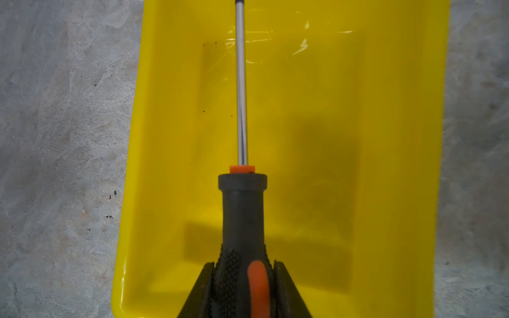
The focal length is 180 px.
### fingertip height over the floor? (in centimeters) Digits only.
8.1

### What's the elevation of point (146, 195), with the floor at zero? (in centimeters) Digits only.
6.7

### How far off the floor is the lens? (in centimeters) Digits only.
17.6

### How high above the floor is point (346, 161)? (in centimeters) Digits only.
0.0

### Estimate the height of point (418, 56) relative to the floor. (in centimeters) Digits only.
7.1

